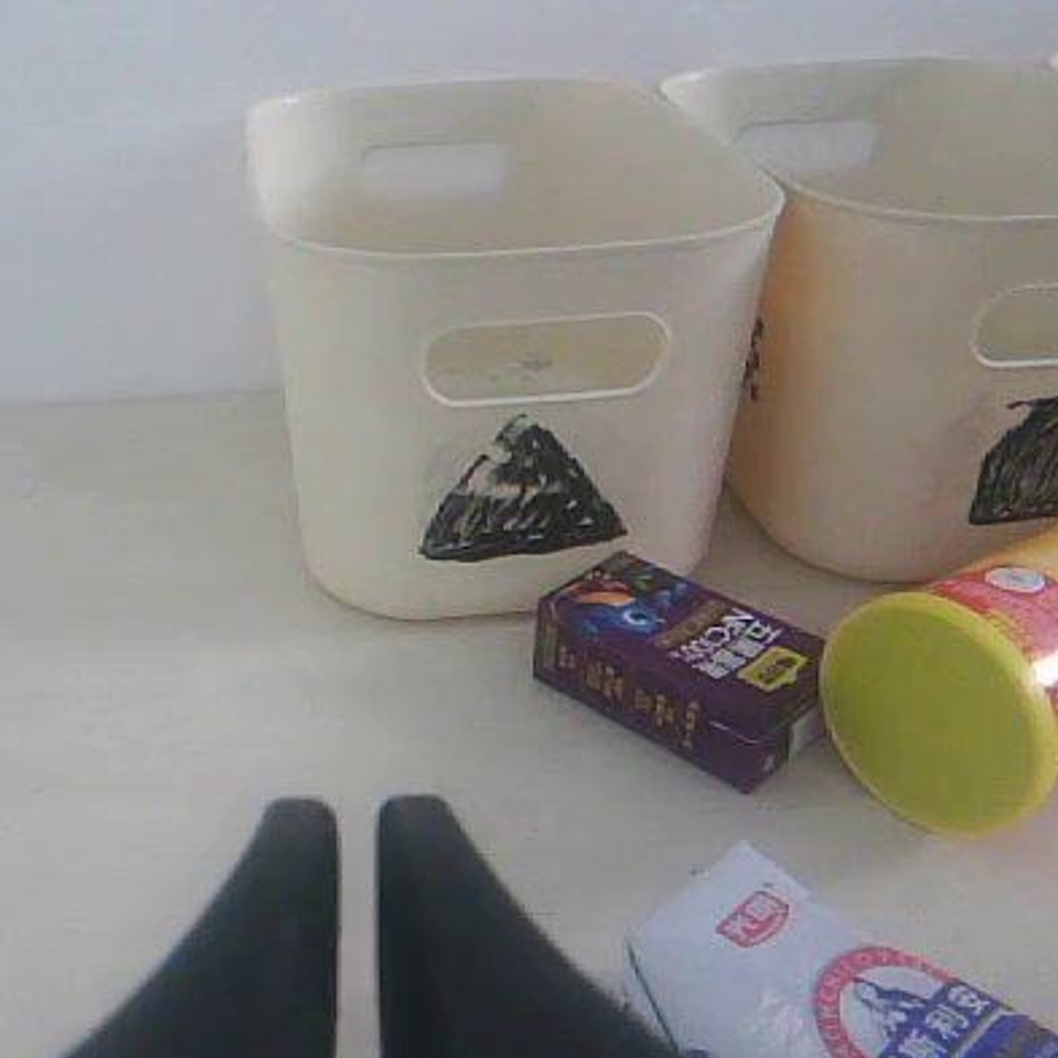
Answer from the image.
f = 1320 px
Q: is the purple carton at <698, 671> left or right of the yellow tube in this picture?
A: left
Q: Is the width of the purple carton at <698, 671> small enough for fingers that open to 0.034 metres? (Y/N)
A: N
